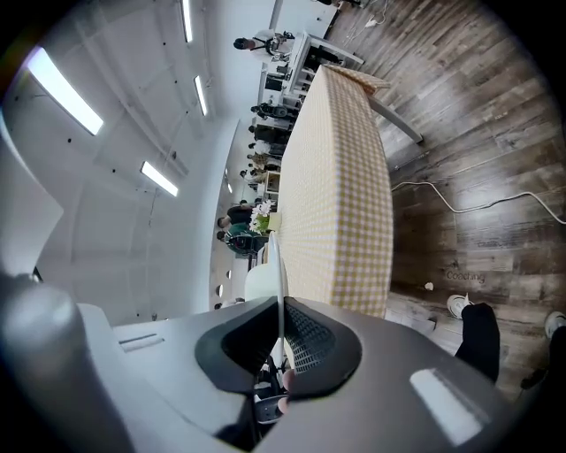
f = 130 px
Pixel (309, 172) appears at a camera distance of 41.1 cm.
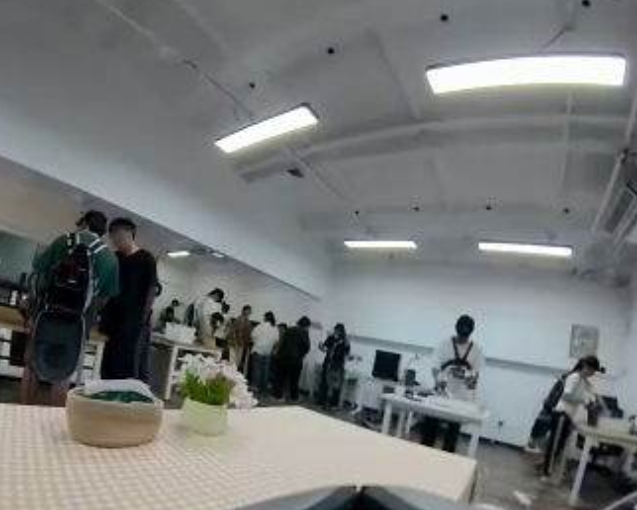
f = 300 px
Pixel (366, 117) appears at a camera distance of 324.1 cm.
